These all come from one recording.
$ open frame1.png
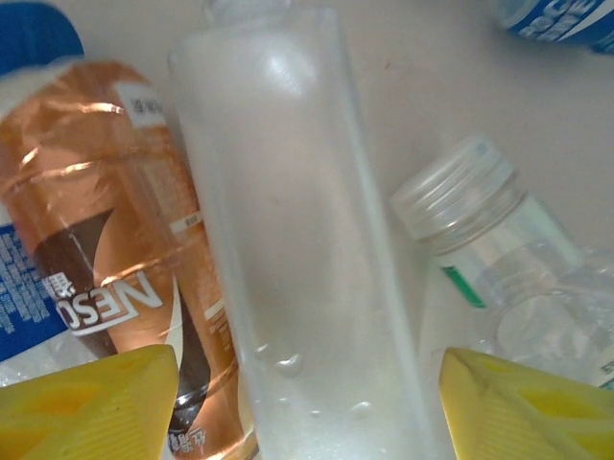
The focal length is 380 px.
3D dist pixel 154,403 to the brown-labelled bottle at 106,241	4.9 cm
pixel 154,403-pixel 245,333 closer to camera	pixel 154,403
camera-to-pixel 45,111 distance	10.0 cm
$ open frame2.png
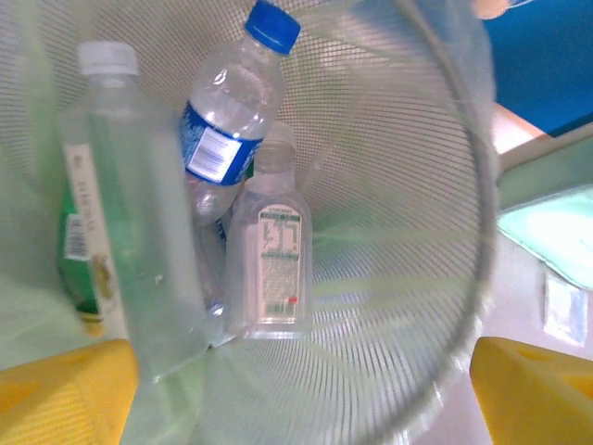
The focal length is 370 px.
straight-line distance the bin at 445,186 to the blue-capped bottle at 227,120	12.8 cm
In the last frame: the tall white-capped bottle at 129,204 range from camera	20.5 cm
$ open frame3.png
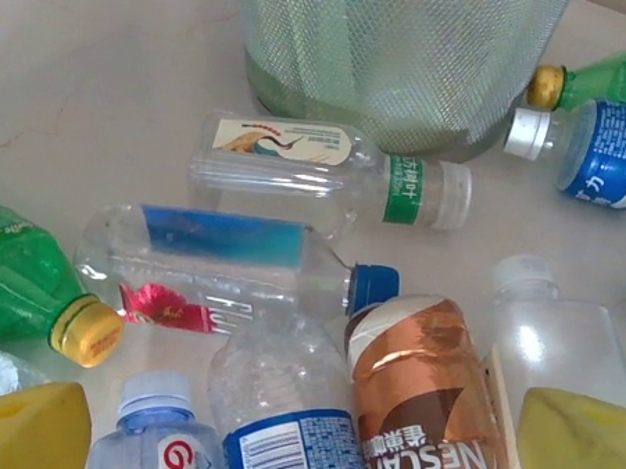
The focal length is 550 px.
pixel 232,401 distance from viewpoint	22.6 cm
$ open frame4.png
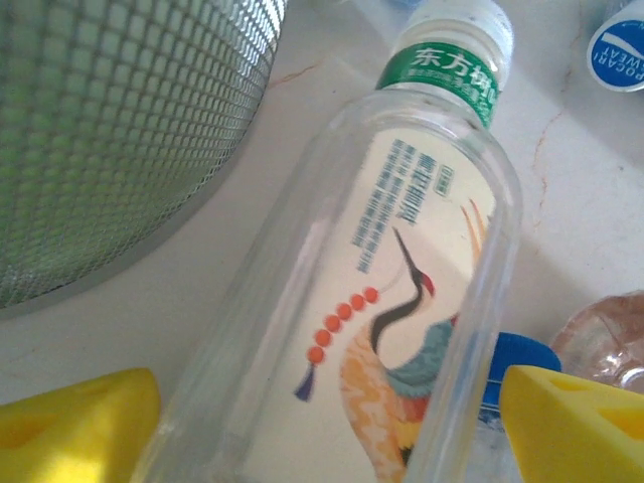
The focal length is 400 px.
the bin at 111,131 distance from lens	6.2 cm
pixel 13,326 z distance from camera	11.4 cm
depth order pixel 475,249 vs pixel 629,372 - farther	pixel 629,372
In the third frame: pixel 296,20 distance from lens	30.3 cm
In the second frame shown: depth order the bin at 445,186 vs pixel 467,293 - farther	the bin at 445,186
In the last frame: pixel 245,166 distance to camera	14.1 cm
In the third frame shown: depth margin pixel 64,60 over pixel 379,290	18.2 cm
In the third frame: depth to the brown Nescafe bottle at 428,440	21.0 cm
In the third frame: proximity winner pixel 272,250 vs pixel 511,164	pixel 272,250
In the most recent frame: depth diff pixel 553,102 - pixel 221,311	5.2 cm
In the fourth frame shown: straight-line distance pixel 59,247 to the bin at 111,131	3.1 cm
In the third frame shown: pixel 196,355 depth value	29.1 cm
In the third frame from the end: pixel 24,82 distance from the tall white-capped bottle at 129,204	7.5 cm
